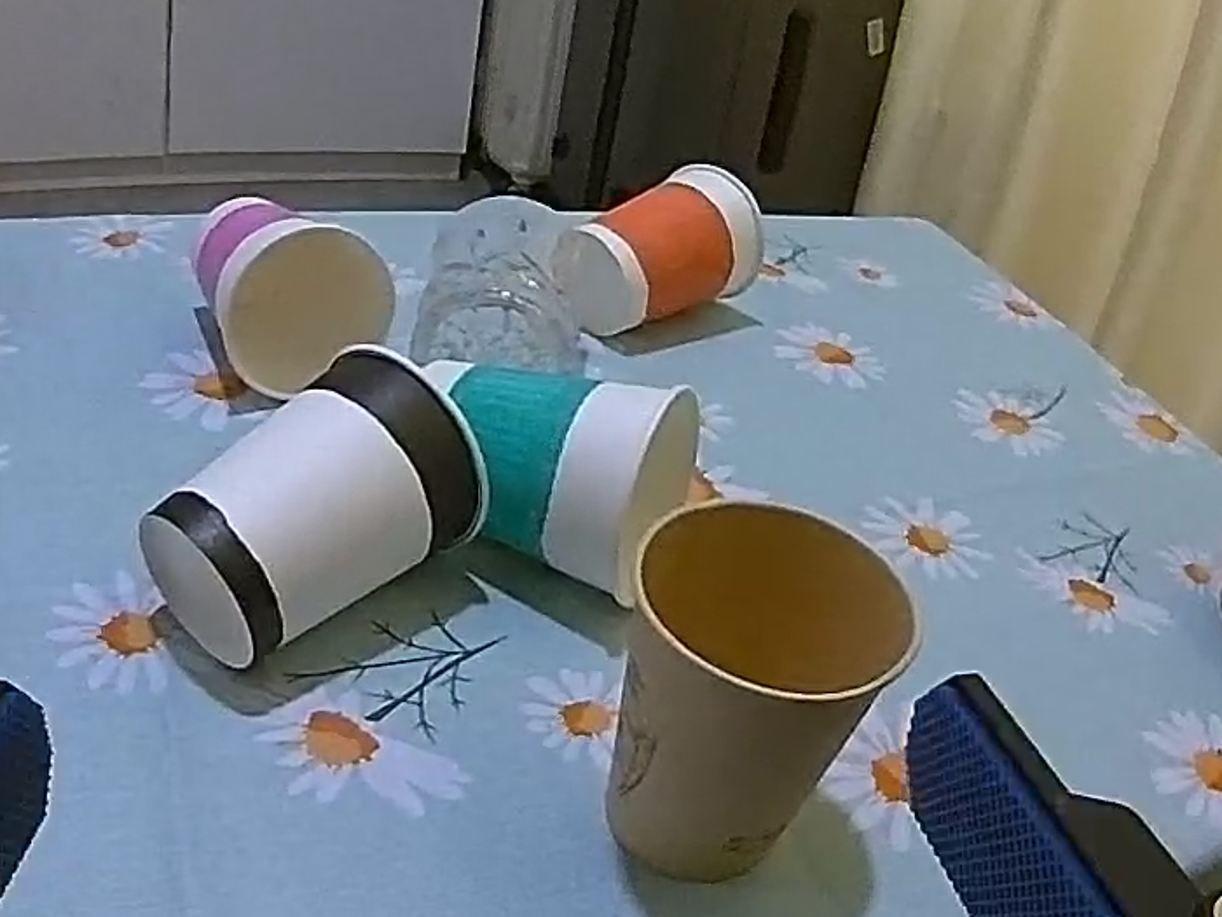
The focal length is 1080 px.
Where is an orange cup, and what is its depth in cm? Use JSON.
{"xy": [678, 243], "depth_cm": 51.2}
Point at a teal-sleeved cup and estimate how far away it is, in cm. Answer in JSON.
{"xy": [582, 456], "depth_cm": 33.3}
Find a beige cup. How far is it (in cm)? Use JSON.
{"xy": [775, 622], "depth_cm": 27.8}
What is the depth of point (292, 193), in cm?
171.7
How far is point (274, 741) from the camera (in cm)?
29.6
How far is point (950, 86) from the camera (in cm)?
128.8
